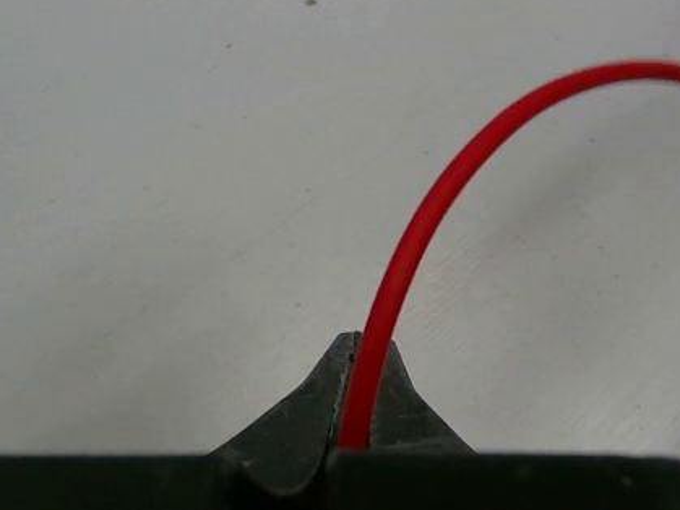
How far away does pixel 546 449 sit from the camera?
303 millimetres

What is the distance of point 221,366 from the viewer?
0.310 m

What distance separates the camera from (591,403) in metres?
0.311

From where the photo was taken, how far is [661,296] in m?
0.331

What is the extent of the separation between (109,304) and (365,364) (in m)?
0.230

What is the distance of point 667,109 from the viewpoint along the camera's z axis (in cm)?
36.9

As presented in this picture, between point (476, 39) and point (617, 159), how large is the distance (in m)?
0.109

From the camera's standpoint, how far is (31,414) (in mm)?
300

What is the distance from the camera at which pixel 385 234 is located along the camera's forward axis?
33.5cm

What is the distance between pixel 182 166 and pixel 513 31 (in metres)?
0.210

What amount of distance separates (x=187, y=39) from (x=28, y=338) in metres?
0.181

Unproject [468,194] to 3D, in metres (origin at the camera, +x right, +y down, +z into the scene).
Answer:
(0.070, -0.033, 0.345)

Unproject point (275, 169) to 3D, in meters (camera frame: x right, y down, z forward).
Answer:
(-0.034, -0.045, 0.345)

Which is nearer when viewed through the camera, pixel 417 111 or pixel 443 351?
pixel 443 351

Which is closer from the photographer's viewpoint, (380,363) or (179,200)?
(380,363)

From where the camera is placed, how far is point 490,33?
0.380 metres

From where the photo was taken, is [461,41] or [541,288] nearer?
[541,288]
